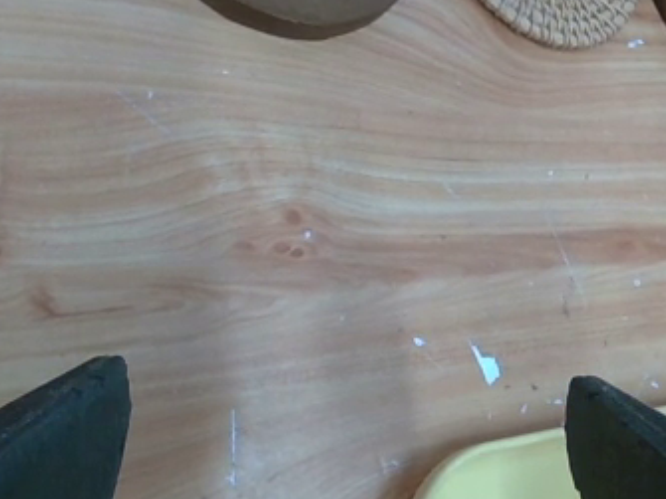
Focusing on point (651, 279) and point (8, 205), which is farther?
point (651, 279)

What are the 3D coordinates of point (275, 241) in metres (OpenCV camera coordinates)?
(-0.018, -0.002, 0.241)

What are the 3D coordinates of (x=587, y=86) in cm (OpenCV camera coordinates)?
(10.1, -6.5, 31.0)

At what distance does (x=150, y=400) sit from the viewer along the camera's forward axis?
0.216 metres

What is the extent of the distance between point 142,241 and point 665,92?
231 mm

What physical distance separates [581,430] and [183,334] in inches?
4.86

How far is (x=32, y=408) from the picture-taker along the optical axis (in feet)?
0.371

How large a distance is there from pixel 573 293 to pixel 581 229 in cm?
2.5

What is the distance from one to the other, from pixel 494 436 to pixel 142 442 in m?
0.118

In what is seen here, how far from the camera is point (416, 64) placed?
27.7 centimetres

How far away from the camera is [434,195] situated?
269 millimetres

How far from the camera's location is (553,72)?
30.4cm

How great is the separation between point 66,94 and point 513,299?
0.529 feet

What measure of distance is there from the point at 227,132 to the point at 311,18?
0.153 feet

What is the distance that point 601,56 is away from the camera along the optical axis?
0.317m

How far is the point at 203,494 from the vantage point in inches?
8.52

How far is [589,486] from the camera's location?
13.0cm

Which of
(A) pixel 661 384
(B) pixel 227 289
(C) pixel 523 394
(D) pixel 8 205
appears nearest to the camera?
(D) pixel 8 205

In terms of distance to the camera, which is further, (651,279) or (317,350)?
(651,279)

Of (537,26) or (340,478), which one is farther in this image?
(537,26)

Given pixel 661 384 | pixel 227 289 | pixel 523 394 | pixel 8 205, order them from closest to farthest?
pixel 8 205
pixel 227 289
pixel 523 394
pixel 661 384

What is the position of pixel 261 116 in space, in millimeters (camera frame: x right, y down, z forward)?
(-23, -42, 248)

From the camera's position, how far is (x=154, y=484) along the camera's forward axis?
21.1 centimetres
